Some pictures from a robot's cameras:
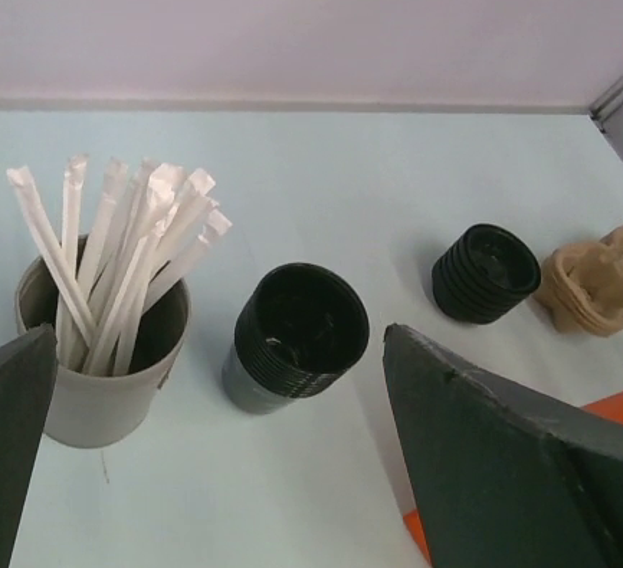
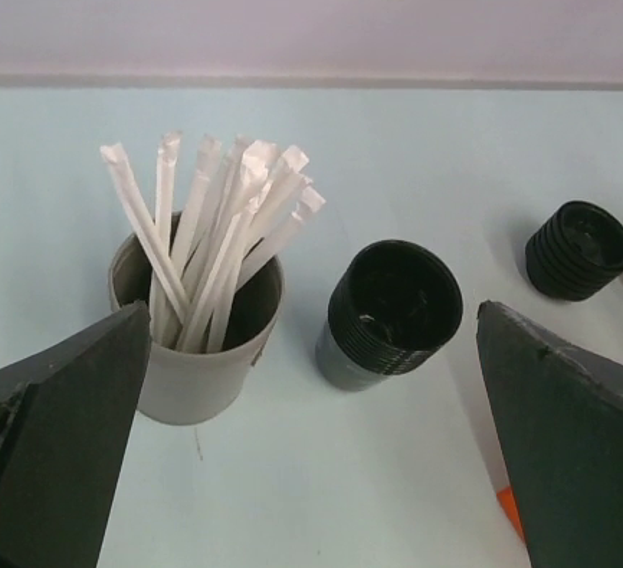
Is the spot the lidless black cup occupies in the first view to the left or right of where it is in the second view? Left
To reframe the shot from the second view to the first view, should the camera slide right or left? Right
